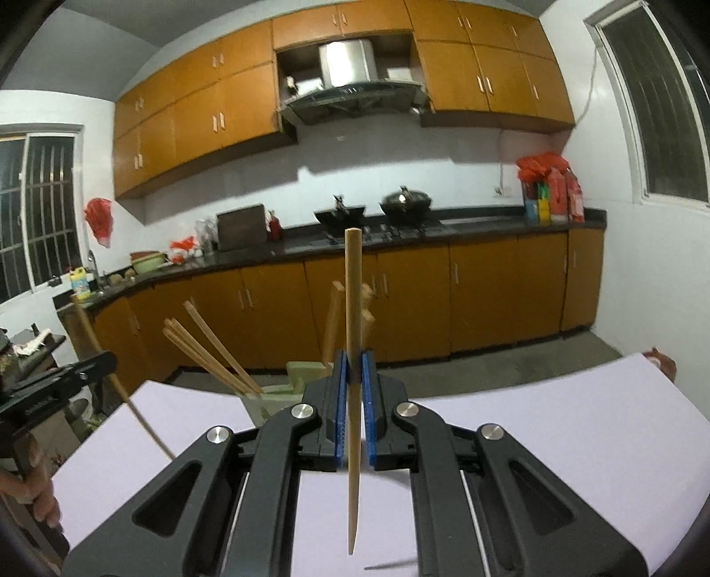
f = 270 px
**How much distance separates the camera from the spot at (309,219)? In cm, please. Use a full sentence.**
The spot at (309,219) is at a depth of 196.2 cm.

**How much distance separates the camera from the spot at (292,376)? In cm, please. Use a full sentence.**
The spot at (292,376) is at a depth of 34.8 cm.

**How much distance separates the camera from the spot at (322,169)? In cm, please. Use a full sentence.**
The spot at (322,169) is at a depth of 185.5 cm.

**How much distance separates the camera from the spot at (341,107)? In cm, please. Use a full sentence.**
The spot at (341,107) is at a depth of 147.6 cm.

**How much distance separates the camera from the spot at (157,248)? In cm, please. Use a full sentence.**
The spot at (157,248) is at a depth of 210.1 cm.

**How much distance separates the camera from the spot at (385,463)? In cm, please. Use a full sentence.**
The spot at (385,463) is at a depth of 6.7 cm.

